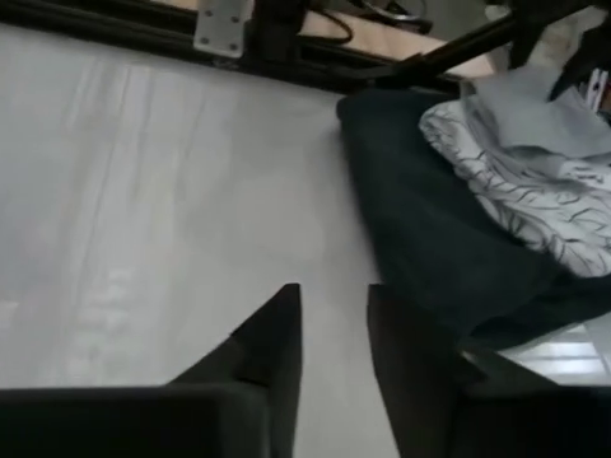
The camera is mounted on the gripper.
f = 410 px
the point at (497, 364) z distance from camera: 2.5 inches.
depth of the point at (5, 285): 10.5 inches.
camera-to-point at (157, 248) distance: 12.4 inches.
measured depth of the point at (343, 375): 12.0 inches.
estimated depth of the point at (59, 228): 11.9 inches.
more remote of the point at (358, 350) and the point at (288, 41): The point at (288, 41).
